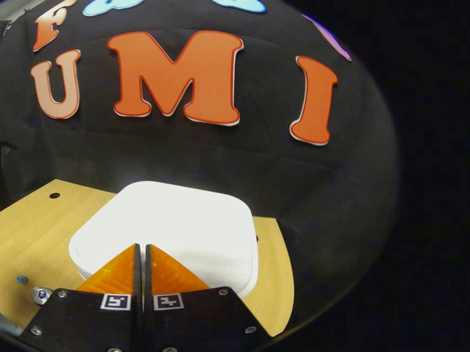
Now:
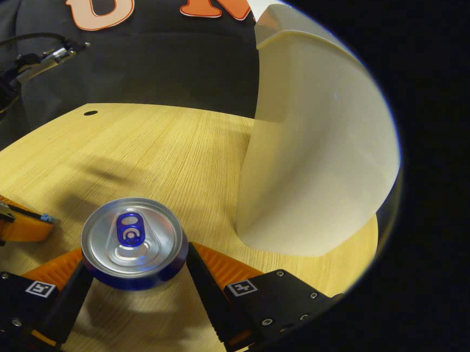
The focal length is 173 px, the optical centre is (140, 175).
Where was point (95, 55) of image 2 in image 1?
[55, 141]
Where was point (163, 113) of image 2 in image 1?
[103, 202]
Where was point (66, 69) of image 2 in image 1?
[35, 147]
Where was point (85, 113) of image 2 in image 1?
[50, 195]
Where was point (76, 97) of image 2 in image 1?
[45, 174]
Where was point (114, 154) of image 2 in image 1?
[56, 241]
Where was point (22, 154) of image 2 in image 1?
[4, 225]
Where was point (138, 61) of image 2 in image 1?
[85, 155]
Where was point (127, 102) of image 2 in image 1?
[83, 184]
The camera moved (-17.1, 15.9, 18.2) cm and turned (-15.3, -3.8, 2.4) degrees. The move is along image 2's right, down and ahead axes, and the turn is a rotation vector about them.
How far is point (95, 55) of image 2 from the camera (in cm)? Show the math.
Match in image 1: (55, 141)
Lens distortion: too large to triangulate
Estimated depth ~ 44.8 cm
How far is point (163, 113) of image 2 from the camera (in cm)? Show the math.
Match in image 1: (103, 202)
Lens distortion: too large to triangulate
Estimated depth ~ 49.2 cm
